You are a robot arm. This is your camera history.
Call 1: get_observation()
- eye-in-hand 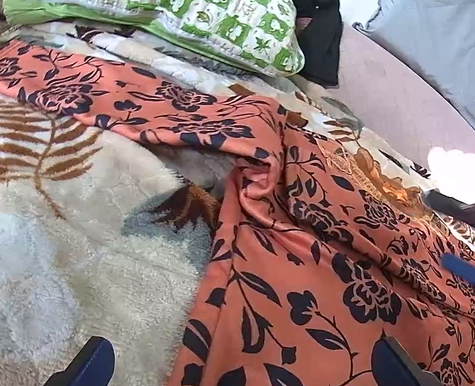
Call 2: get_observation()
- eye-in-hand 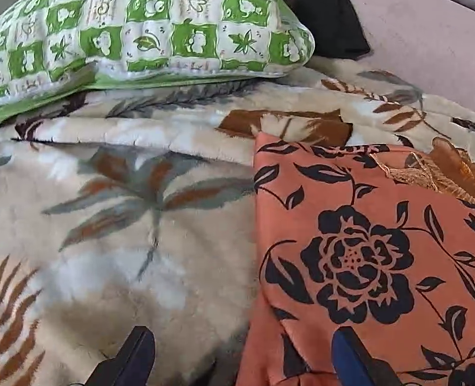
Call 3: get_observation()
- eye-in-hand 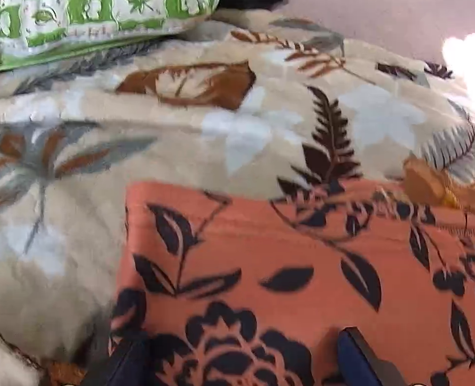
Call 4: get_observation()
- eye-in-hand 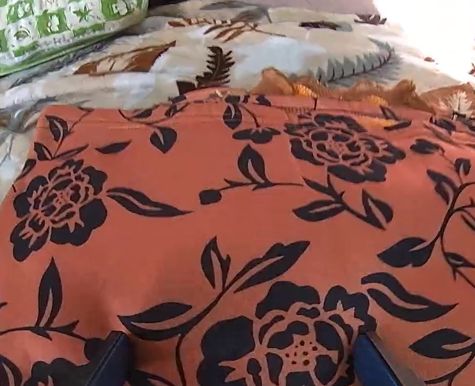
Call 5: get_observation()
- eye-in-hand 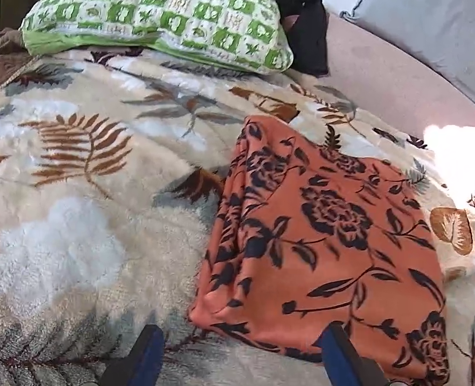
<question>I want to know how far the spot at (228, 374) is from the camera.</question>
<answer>~173 millimeters</answer>
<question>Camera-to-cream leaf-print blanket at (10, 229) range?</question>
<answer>~197 millimeters</answer>
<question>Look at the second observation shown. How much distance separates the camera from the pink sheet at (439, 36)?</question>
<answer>~344 millimeters</answer>
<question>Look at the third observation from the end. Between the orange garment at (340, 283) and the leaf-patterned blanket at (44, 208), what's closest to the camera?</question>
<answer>The orange garment</answer>
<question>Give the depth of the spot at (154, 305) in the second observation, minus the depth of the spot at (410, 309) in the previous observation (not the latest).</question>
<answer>55 millimeters</answer>
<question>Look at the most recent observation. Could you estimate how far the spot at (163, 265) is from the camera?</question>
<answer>~219 millimeters</answer>
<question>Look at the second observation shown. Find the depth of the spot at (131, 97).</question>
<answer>~336 millimeters</answer>
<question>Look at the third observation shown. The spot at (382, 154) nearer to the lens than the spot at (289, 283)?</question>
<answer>No</answer>
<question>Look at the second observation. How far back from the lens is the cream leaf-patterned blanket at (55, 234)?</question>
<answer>~195 millimeters</answer>
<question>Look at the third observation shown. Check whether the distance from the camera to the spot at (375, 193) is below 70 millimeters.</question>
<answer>No</answer>
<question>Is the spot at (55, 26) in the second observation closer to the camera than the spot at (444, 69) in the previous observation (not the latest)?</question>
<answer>Yes</answer>
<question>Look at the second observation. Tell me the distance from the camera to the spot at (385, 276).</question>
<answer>~148 millimeters</answer>
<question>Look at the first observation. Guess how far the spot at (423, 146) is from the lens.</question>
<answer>~583 millimeters</answer>
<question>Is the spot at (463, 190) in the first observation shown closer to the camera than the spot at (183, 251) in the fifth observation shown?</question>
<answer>No</answer>
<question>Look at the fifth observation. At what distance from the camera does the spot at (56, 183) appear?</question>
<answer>~240 millimeters</answer>
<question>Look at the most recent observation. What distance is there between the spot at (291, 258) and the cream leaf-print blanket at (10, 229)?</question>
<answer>~225 millimeters</answer>
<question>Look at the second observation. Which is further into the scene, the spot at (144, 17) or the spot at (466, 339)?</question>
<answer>The spot at (144, 17)</answer>
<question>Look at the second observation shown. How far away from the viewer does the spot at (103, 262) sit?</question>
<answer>~174 millimeters</answer>
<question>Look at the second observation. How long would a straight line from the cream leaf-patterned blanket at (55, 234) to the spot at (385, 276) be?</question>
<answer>~223 millimeters</answer>
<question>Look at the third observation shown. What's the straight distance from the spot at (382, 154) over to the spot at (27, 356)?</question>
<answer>~277 millimeters</answer>
